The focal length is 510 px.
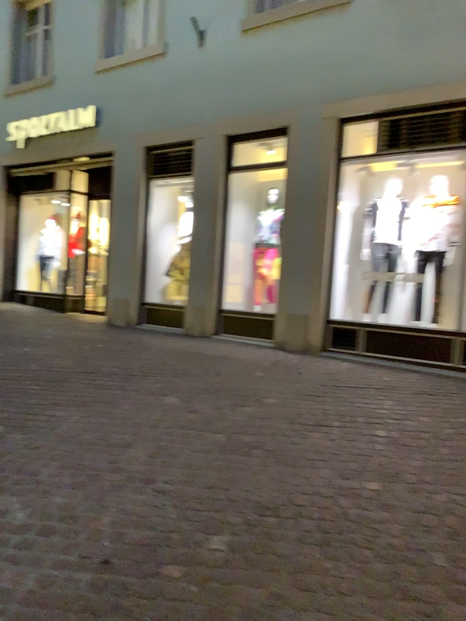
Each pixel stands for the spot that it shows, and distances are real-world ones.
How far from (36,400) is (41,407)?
16 cm

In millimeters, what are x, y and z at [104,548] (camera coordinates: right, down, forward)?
(-530, 1016, 2135)

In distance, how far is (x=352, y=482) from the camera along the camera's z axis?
9.08 ft

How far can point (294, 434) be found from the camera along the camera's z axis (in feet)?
11.2

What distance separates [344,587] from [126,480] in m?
1.27

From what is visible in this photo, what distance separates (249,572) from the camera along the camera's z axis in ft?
6.60

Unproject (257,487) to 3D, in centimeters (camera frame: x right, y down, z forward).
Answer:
(13, 96, 269)

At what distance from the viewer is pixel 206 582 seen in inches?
76.9

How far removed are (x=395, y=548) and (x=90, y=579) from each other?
4.14ft

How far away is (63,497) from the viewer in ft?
8.30

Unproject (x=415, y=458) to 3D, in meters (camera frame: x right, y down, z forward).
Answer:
(1.09, 0.92, 3.07)

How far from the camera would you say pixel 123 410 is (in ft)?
12.3

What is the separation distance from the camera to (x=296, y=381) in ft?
15.2

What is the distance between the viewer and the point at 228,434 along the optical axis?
11.1 feet

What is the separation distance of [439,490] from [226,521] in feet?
3.86

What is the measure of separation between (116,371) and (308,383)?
1.75 m

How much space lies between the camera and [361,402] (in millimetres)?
4039
